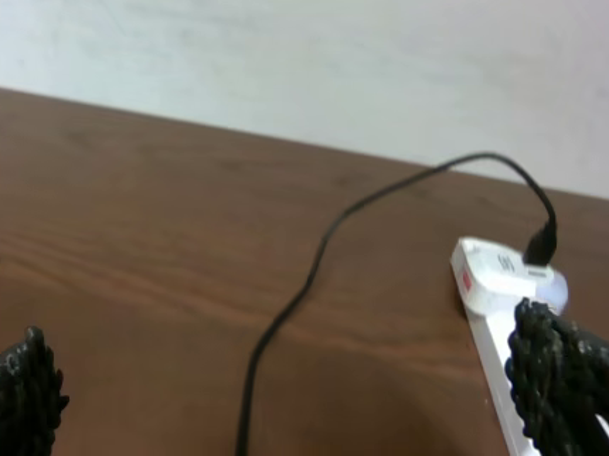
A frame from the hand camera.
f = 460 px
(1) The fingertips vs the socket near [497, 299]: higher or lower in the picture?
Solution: lower
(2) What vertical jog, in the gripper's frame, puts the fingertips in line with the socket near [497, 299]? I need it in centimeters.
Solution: 12.7 down
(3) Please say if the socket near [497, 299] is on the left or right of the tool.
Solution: right
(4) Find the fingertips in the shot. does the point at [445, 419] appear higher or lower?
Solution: lower
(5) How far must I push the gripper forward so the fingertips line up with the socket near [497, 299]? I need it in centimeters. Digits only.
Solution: 19.3
